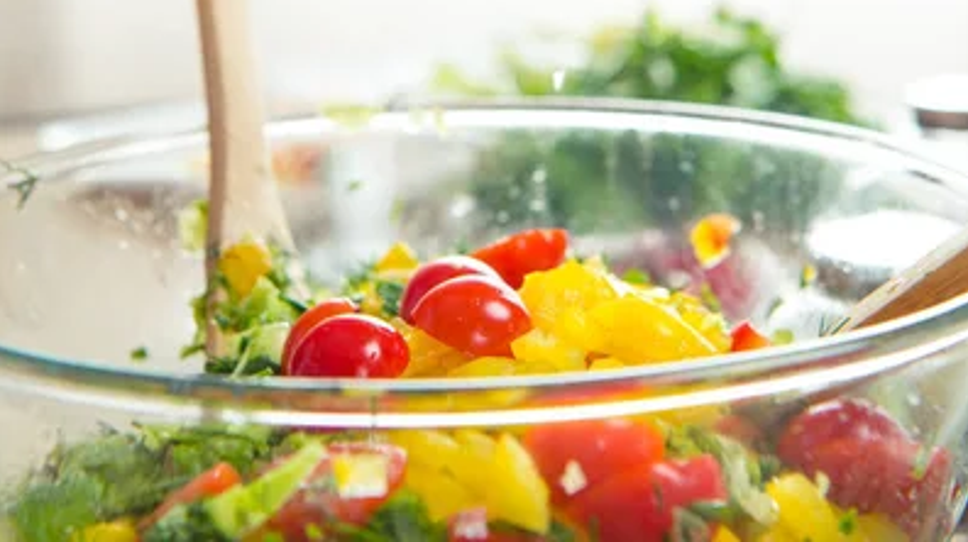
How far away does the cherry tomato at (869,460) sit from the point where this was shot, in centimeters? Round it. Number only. 74
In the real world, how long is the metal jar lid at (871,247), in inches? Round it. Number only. 2
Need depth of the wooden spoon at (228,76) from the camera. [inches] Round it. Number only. 37
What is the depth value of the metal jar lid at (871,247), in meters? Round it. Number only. 0.91
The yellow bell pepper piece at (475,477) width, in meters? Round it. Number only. 0.02
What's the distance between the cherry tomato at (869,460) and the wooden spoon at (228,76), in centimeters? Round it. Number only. 30
